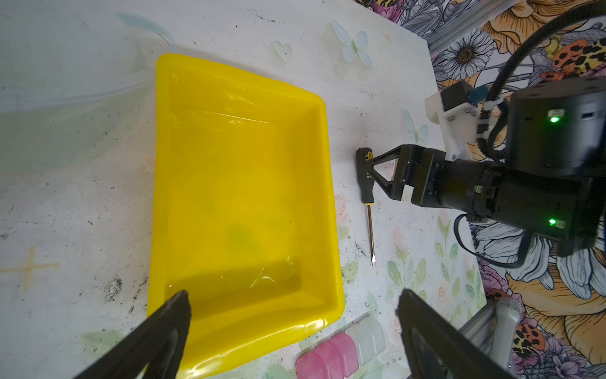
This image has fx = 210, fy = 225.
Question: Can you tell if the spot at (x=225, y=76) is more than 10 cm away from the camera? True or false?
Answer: True

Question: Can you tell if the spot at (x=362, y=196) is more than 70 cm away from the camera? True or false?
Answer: False

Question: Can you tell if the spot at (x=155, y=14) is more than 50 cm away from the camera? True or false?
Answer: False

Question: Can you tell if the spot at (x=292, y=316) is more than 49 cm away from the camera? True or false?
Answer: False

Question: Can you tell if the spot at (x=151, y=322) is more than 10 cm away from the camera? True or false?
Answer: False

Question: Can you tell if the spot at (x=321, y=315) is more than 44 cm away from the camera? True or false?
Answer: False

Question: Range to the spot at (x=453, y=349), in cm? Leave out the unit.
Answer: 6.5

